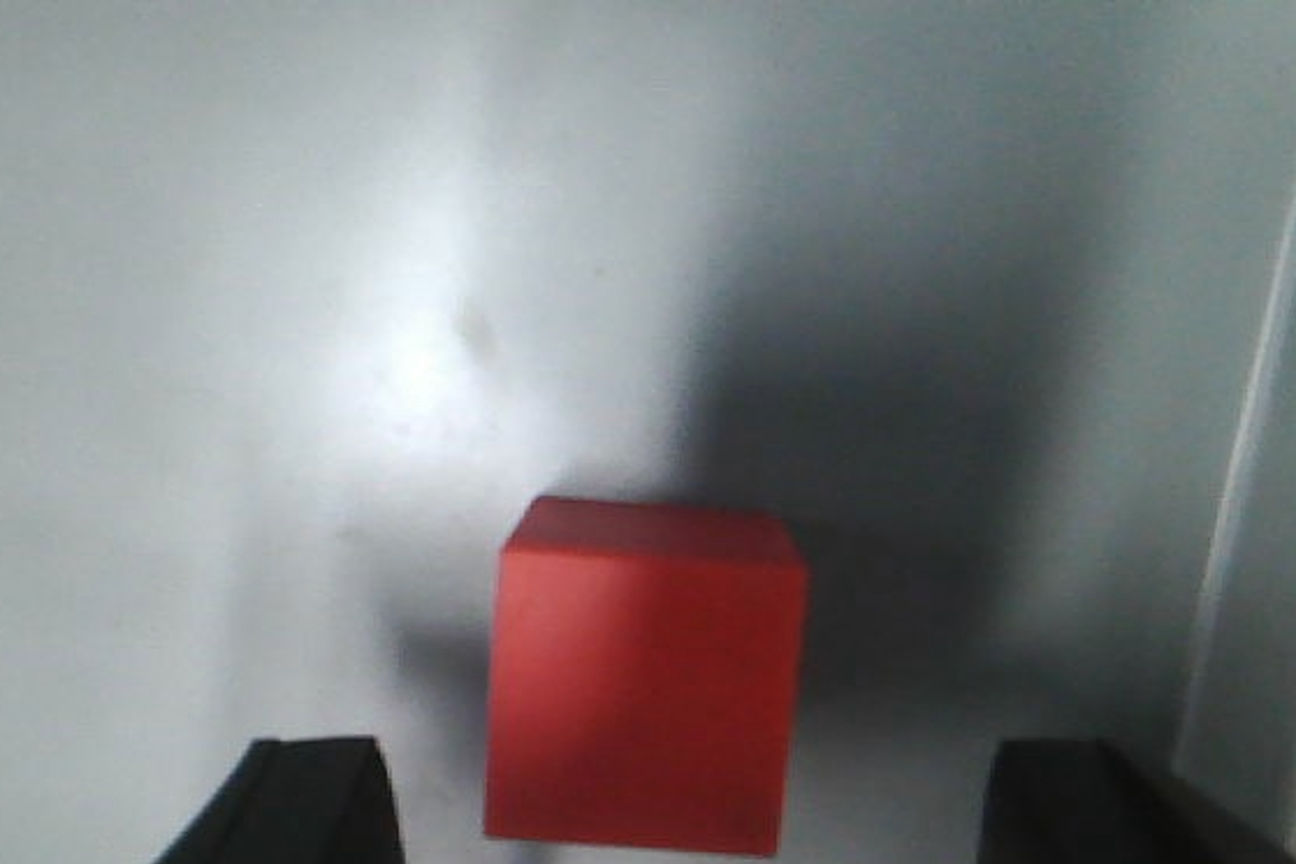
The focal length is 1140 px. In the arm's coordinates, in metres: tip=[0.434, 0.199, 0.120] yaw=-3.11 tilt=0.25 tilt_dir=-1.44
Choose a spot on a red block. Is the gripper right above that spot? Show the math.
Red block: at (648, 619)
Where the gripper would land: (675, 773)
Gap right in the picture ≈ -0.003 m
Gap up in the picture ≈ 0.017 m
Picture right, in the arm's axes = (cos(yaw), sin(yaw)) = (cos(-3.11), sin(-3.11)) = (-1.000, -0.032)
Picture up, in the arm's axes = (-sin(yaw), cos(yaw)) = (0.032, -1.000)
Move = gap right · picture right + gap up · picture up = -0.003 · (-1.000, -0.032) + 0.017 · (0.032, -1.000) = (0.004, -0.017) m
Goal = tip + move = (0.434, 0.199) + (0.004, -0.017) = (0.438, 0.182) m
Length of the move = √(0.004² + (-0.017)²) = 0.017 m
Lined up (within 0.02 m)? 0.017 < 0.02, so yes
